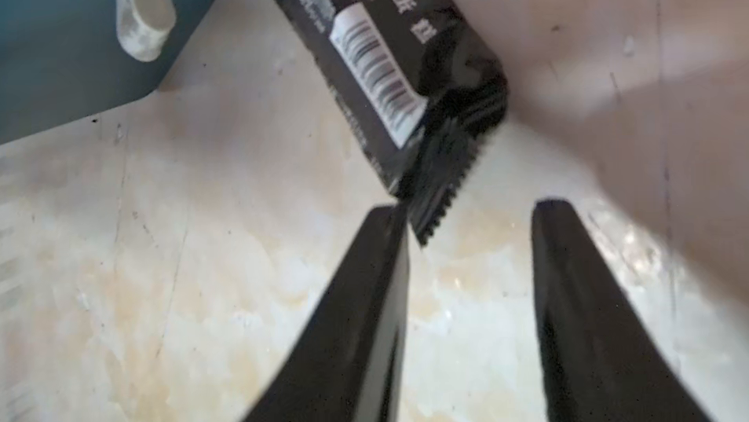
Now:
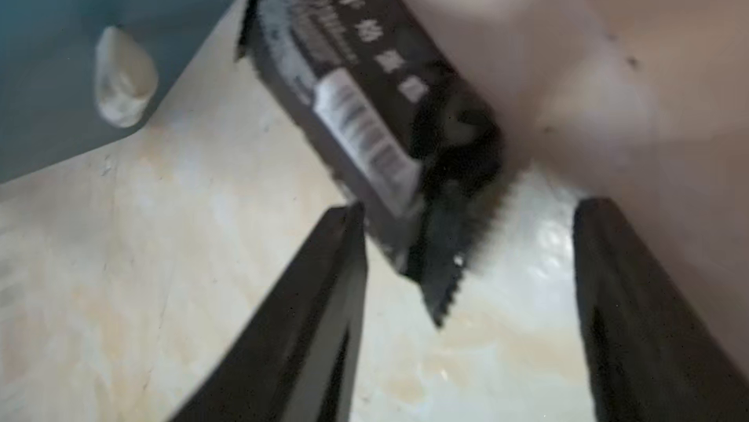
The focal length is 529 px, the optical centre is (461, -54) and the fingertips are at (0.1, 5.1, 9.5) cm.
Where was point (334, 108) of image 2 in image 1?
[349, 39]
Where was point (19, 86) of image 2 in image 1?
[43, 30]
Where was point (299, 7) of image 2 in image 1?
out of view
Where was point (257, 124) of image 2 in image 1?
[272, 68]
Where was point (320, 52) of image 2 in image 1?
out of view
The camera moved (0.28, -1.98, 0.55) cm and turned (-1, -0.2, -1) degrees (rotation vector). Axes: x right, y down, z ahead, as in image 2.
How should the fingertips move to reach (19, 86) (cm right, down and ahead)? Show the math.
In image 1: (43, 30)
Lens distortion: small
Without the rotation = (43, 30) rotated by (1, 0.2, 1) degrees = (46, 13)
Shift in y = 13 - 86 = -73 px
Pixels from centre = 13 - (-54) = 67 px
Depth = (focal length * move down - pixels from centre * move ahead) / shift = (529 * (-1.98) - 67 * 0.55) / (-73) = (-1047.42 - 36.85) / (-73) = -1084.27 / (-73) = 14.9 cm
Right of the camera: about -12.5 cm
Down from the camera: about 3.7 cm
From the fingertips = (right, down, depth) - fingertips = (-12.5, 3.7, 14.9) - (0.1, 5.1, 9.5) = (-12.6, -1.4, 5.4) cm
Between the fingers? no
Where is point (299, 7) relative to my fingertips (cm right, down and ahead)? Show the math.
In image 1: out of view, so can't triangulate
Depth: about 11.6 cm
Right of the camera = (x - centre x) * depth / focal length = (299 - 461) * 11.6 / 529 = -3.6 cm
Down from the camera = (y - centre y) * depth / focal length = (7 - (-54)) * 11.6 / 529 = 1.3 cm
From the fingertips = (right, down, depth) - fingertips = (-3.6, 1.3, 11.6) - (0.1, 5.1, 9.5) = (-3.7, -3.8, 2.1) cm
Between the fingers? no
